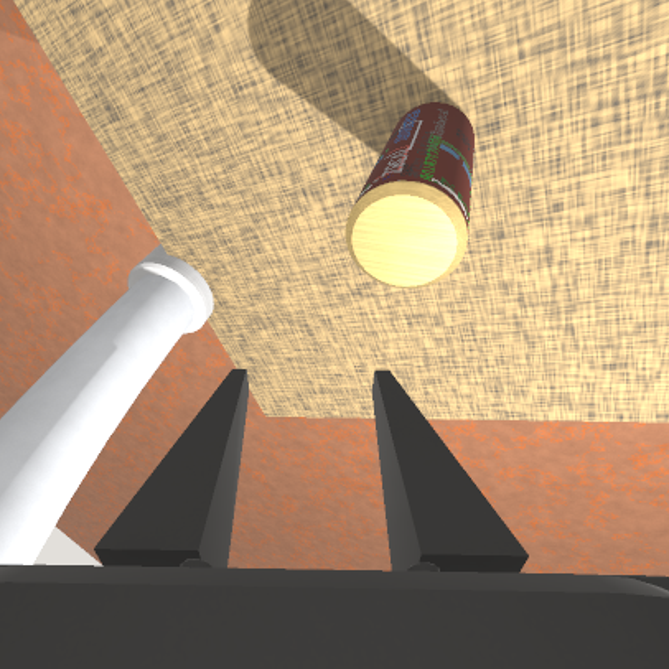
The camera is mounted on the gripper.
Q: What distance separates pixel (355,208) from the camera?
[a] 3.2 cm
[b] 10.4 cm
[c] 18.5 cm
[d] 5.8 cm
A: c
Q: How distant is the can @ (416,200) from pixel (149,27)?
[a] 24.7 cm
[b] 7.0 cm
[c] 13.1 cm
A: a
Q: Measure pixel (256,205) to pixel (150,447), straight line.
[a] 251.0 cm
[b] 394.0 cm
A: a
Q: How far is the can @ (416,200) from where the picture was taken?
[a] 17.3 cm
[b] 27.9 cm
[c] 44.9 cm
[d] 10.7 cm
A: a
